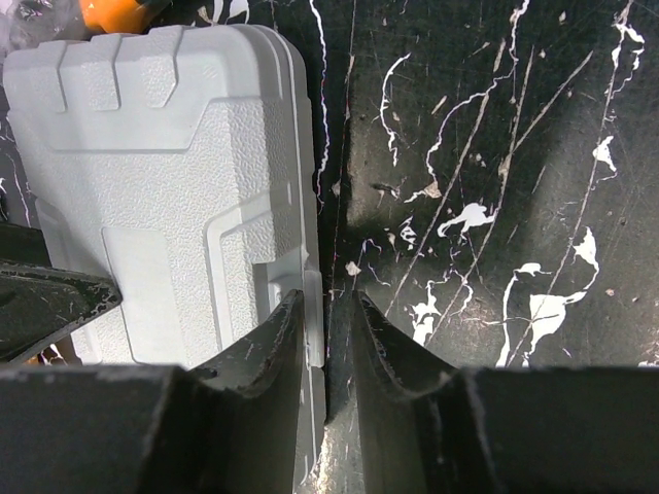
- Is pixel <323, 232> nearer the camera than pixel <578, 374>, or is it the reverse?
- Pixel <578, 374>.
- Which is the more distant of pixel <126, 408> and pixel <38, 183>?
- Pixel <38, 183>.
- How far from the camera would you say pixel <529, 190> is?
- 14.6 cm.
- Distance of pixel <466, 334> from the lens?
- 17.2 cm.
- please estimate depth for pixel <242, 197>
- 13.2 cm.
- What distance is there between pixel <242, 197> and pixel <578, 374>?
- 11.4 cm.
